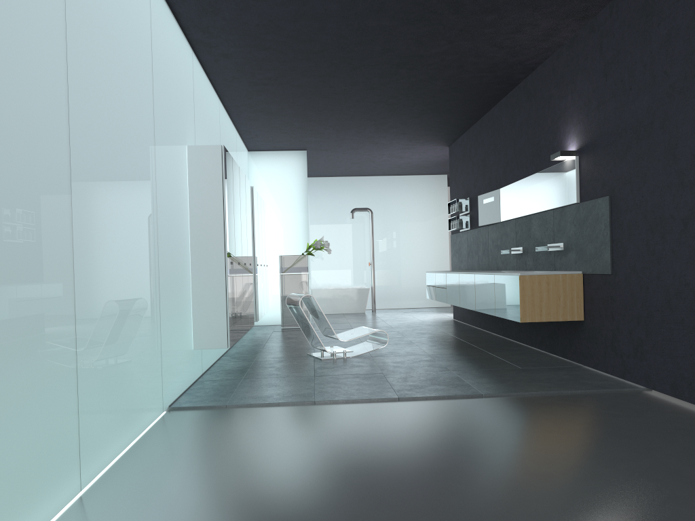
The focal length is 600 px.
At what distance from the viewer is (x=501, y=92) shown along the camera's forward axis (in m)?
9.11

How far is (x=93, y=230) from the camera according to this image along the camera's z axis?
3.65 m

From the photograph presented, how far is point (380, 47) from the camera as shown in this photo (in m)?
7.11

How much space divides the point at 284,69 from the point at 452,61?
2.16 m

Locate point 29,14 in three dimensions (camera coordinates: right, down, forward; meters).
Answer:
(-1.53, -1.25, 2.89)

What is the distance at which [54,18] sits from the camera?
3.18m

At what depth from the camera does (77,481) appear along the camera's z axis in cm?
331

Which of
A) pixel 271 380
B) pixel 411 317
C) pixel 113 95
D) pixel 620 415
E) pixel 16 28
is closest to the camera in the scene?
pixel 16 28

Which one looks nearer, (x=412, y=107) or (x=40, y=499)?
(x=40, y=499)

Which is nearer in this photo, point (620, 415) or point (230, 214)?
point (620, 415)

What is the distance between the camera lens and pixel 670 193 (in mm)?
5116

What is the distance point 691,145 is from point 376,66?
4.13 m

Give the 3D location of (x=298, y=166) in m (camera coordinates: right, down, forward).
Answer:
(-1.07, -2.32, 13.03)

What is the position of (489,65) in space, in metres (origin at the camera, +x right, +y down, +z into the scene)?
(1.85, -2.72, 7.85)

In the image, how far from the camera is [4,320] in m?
2.58

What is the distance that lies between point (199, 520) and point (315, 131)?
928 cm

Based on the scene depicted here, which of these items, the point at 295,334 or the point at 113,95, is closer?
the point at 113,95

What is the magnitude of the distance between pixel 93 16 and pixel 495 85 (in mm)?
6315

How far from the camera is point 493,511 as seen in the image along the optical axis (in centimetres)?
296

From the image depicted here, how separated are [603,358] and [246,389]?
12.4ft

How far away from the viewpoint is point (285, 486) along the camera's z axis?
338 cm

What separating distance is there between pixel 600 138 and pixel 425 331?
17.8 feet

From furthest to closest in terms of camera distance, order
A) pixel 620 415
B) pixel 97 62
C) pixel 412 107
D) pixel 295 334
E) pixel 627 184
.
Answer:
pixel 295 334 → pixel 412 107 → pixel 627 184 → pixel 620 415 → pixel 97 62
